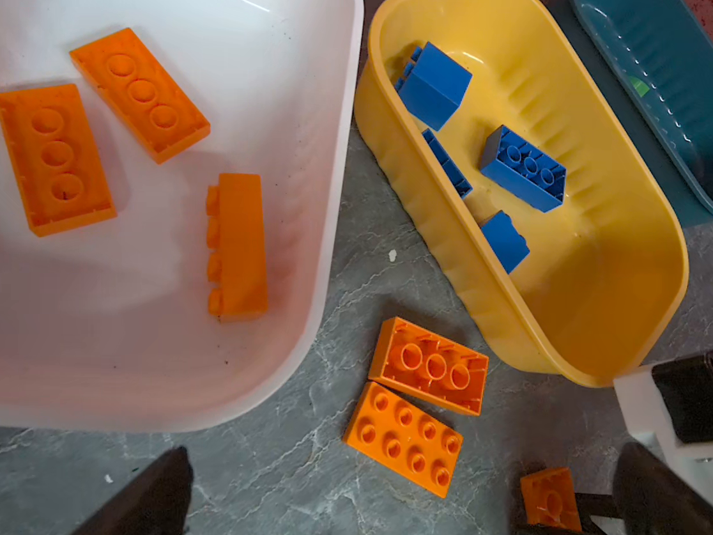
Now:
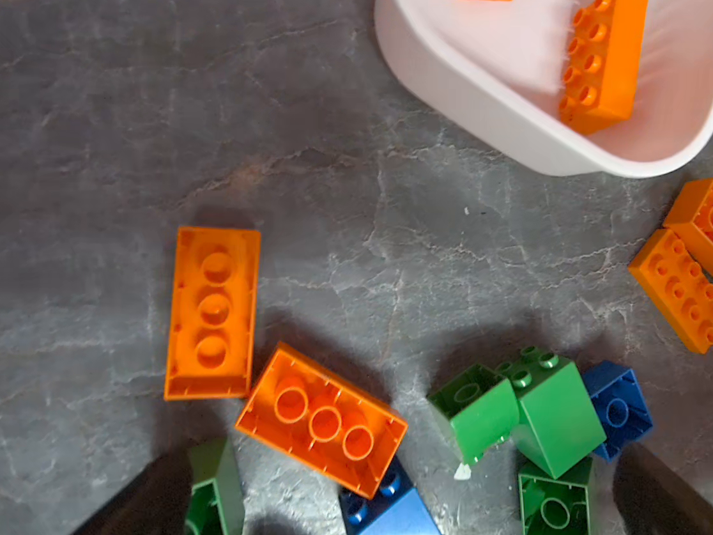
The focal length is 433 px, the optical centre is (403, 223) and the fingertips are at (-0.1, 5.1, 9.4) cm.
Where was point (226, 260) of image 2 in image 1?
out of view
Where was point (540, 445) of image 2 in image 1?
out of view
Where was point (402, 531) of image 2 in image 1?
out of view
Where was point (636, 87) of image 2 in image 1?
[270, 271]
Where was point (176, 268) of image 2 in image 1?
out of view
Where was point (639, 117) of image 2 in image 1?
[280, 303]
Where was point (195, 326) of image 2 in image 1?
out of view
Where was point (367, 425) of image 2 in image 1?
out of view
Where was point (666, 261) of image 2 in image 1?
[372, 422]
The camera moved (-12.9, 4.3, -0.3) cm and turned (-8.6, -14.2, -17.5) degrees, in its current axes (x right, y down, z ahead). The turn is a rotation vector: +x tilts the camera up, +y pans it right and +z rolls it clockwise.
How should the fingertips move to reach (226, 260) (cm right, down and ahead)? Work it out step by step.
In image 1: out of view, so can't triangulate
Depth ≈ 18.2 cm
Right of the camera ≈ -7.4 cm
Down from the camera ≈ 1.4 cm
From the fingertips = (right, down, depth) − fingertips = (-7.4, 1.4, 18.2) − (-0.1, 5.1, 9.4) = (-7.3, -3.7, 8.8) cm
If I closed now, would that point be between the fingertips? no
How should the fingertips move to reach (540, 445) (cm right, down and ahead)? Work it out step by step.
In image 1: out of view, so can't triangulate
Depth ≈ 19.2 cm
Right of the camera ≈ 6.1 cm
Down from the camera ≈ 9.2 cm
From the fingertips = (right, down, depth) − fingertips = (6.1, 9.2, 19.2) − (-0.1, 5.1, 9.4) = (6.2, 4.1, 9.8) cm
If I closed now, would that point be between the fingertips? no
